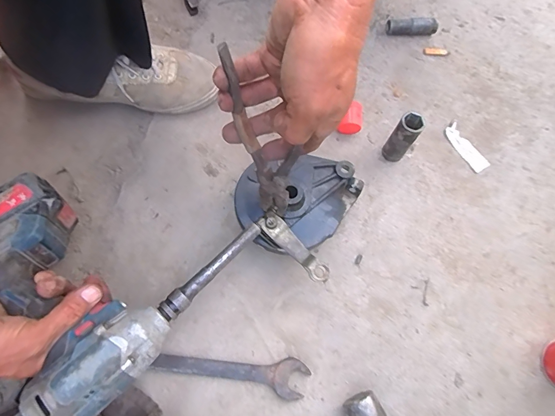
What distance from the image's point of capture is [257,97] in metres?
0.327

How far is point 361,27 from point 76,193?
0.413 m

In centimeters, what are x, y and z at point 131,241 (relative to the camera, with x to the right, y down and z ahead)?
(-18.3, 4.2, 46.5)

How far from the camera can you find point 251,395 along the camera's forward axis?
409 mm

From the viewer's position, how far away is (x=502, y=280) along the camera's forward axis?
47.2 cm

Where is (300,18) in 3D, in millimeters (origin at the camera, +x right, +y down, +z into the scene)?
(15, -121, 238)

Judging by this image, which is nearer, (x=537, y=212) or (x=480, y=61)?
(x=537, y=212)

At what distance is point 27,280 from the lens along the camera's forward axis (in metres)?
0.367

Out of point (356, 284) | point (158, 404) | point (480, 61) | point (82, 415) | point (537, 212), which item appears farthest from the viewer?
point (480, 61)

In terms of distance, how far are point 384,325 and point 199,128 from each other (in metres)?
0.353

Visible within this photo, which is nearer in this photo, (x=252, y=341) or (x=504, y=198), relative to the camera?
(x=252, y=341)

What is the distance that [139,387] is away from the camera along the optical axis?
405 mm

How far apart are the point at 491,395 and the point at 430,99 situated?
0.403 metres

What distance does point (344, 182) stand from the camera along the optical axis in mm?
456

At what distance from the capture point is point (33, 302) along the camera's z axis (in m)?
0.353

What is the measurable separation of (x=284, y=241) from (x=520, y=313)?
309 millimetres

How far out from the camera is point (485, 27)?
62.2 centimetres

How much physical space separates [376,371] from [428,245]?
0.171m

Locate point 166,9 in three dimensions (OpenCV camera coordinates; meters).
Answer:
(-0.181, -0.322, 0.604)

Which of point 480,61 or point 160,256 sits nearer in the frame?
point 160,256

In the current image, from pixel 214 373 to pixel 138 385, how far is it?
0.271 feet

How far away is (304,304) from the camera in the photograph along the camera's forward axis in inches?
17.64

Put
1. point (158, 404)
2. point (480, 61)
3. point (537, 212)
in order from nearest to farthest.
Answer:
point (158, 404)
point (537, 212)
point (480, 61)
